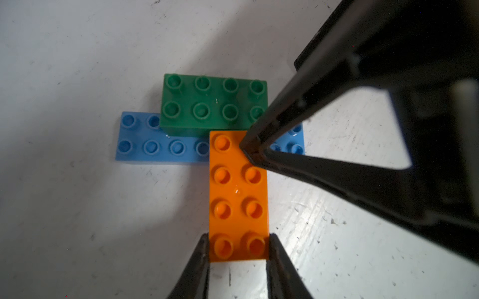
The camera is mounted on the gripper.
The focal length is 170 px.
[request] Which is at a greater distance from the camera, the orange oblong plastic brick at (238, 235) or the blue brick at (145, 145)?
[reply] That's the blue brick.
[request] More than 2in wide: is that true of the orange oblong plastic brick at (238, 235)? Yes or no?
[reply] no
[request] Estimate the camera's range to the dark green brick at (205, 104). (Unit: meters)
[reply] About 0.097m from the camera.
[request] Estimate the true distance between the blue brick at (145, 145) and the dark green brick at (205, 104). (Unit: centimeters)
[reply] About 4.7cm, straight-line.
